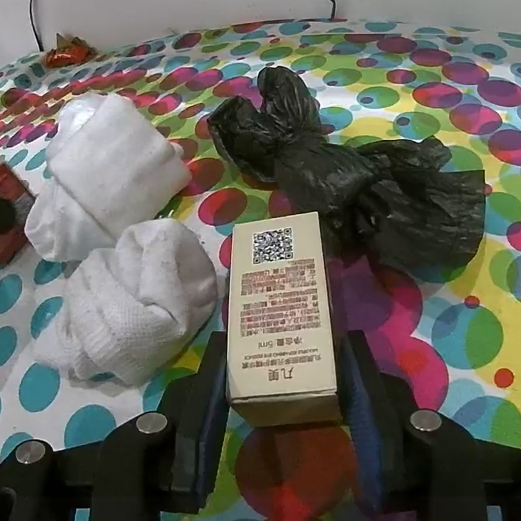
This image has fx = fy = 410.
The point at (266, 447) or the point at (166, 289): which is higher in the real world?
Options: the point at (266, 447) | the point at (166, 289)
the point at (166, 289)
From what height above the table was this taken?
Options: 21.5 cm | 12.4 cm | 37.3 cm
12.4 cm
